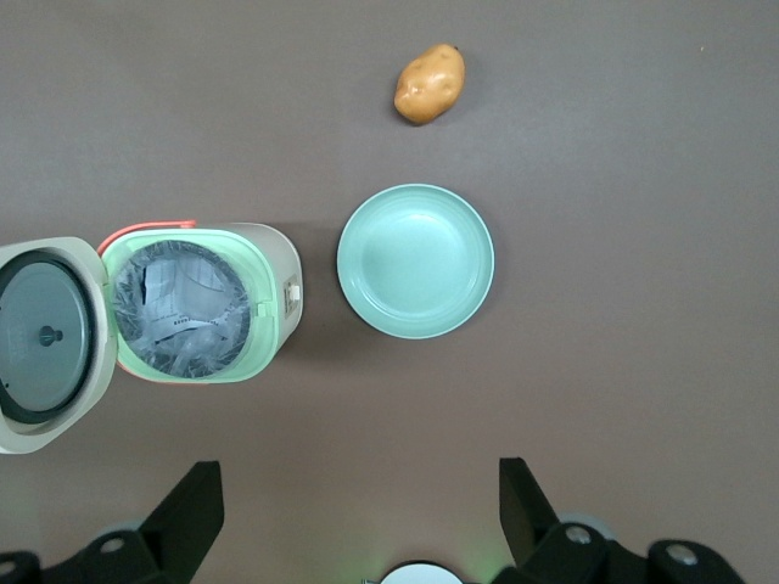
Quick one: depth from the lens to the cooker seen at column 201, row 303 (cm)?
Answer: 45.9 cm
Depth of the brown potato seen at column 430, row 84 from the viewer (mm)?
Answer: 525 mm
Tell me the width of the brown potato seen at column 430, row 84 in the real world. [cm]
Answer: 9.5 cm
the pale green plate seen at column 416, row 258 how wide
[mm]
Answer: 202 mm
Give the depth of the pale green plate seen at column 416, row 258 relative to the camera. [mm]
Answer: 615 mm
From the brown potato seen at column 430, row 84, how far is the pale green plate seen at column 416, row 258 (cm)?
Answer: 21.0 cm
